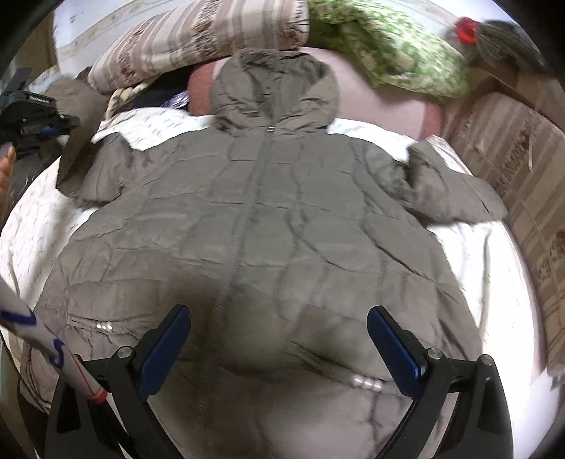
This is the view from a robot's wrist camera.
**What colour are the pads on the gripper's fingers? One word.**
Blue

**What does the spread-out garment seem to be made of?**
It seems to be made of padded, quilted synthetic fabric.

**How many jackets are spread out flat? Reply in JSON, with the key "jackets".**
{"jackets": 1}

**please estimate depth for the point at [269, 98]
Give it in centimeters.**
43.0 cm

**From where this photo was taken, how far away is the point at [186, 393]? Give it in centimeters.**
13.1 cm

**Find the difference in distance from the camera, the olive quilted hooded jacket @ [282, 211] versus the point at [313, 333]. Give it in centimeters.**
9.7 cm

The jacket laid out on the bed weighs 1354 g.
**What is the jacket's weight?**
The jacket weighs 1354 g.

